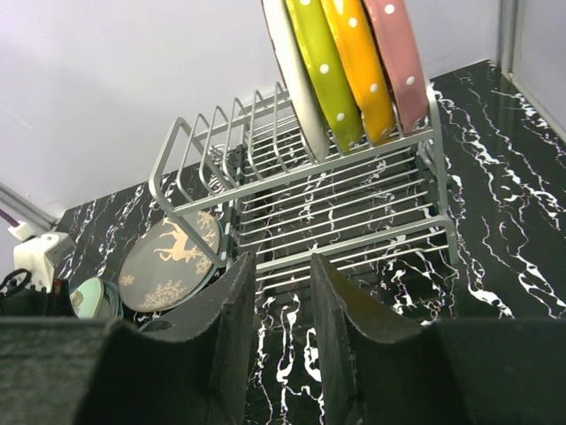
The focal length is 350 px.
Q1. Give me the direct distance from the spot at <528, 59> to the spot at <392, 219>. Give it in mm. Use a full sentence.
A1. The straight-line distance between the spot at <528, 59> and the spot at <392, 219> is 376 millimeters.

Q2. Any rack in view? True or false?
A2. True.

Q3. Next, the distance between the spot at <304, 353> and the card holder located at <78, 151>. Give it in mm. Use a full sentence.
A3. No card holder in view, so I can't say.

Q4. The spot at <88, 109>: less than 1000 millimeters from camera? True or false?
A4. True.

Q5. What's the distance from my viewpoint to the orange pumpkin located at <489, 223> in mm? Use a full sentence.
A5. I can't find the orange pumpkin in this picture.

